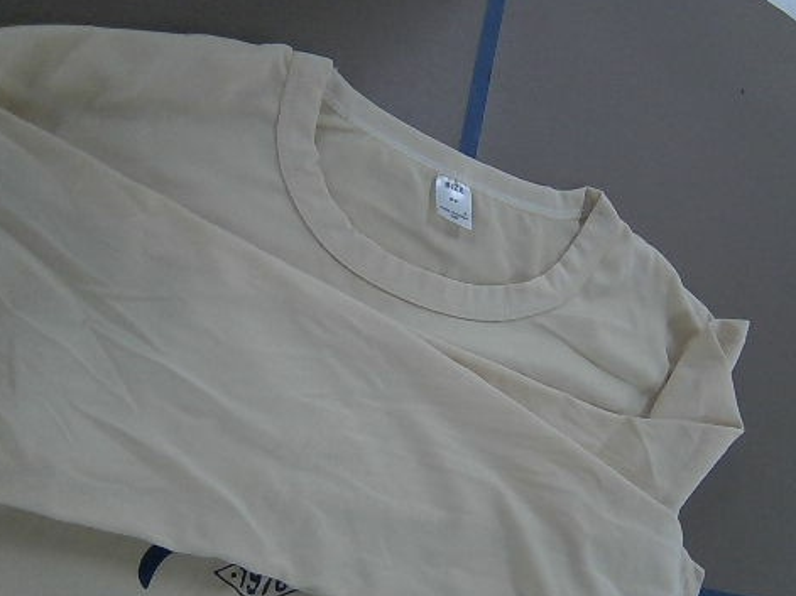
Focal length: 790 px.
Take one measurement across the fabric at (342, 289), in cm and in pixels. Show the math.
Real size ~ 21.6 cm
Endpoints: (249, 571), (399, 121)
Size in pixels = sqrt((399 - 249)**2 + (571 - 121)**2) = 474 px
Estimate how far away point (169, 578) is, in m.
0.299
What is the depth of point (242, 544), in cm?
30.2
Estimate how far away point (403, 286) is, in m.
0.365
